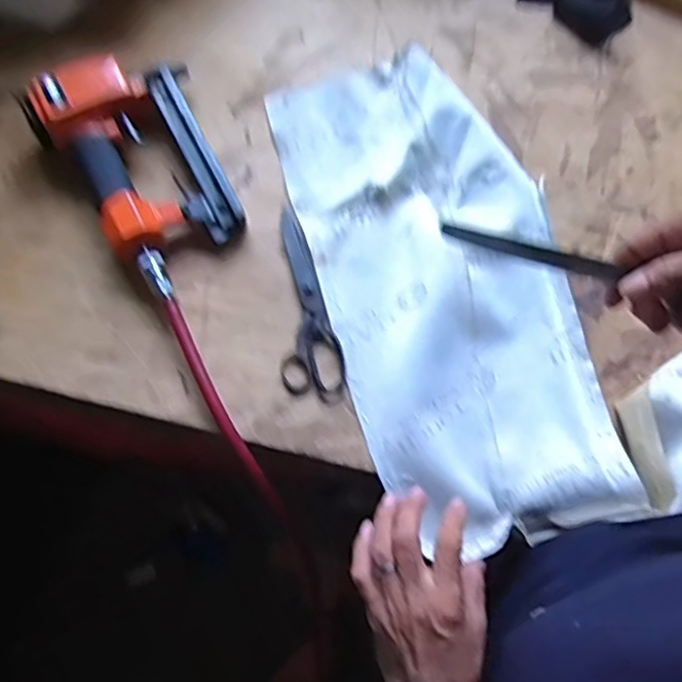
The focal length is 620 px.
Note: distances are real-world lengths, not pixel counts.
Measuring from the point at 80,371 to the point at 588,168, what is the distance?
54.4 cm

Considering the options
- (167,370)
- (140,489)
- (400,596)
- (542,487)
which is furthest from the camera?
(140,489)

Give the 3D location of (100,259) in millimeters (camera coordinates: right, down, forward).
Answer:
(-241, -82, 621)

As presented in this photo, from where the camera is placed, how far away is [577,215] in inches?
24.84

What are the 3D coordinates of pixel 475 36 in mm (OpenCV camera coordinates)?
(149, -339, 691)

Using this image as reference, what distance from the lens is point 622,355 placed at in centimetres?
58.2

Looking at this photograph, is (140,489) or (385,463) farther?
(140,489)

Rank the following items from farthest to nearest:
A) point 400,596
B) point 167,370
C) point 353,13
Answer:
point 353,13
point 167,370
point 400,596

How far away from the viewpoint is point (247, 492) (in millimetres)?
1361

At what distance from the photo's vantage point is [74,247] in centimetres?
62.3

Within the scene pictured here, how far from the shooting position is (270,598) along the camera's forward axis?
1.32 metres

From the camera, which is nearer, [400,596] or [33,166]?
[400,596]

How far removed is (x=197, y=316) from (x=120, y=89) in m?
0.24

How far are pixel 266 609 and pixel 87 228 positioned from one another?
0.97 m

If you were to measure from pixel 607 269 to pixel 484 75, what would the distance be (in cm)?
36.3

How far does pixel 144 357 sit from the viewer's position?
596 mm

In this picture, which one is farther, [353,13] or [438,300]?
[353,13]

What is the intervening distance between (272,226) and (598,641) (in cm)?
46.4

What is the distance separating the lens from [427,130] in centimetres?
63.1

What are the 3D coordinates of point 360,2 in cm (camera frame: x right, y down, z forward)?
(2.2, -38.5, 70.6)

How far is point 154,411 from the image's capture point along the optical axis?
577mm

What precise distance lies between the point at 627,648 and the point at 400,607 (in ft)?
0.64

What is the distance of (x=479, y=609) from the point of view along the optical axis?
0.50m
